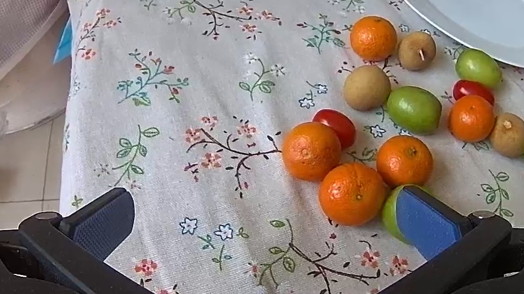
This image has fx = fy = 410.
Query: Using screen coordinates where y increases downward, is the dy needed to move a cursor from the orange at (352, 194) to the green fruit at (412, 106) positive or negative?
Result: negative
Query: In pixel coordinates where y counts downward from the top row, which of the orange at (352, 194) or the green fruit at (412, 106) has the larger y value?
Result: the orange
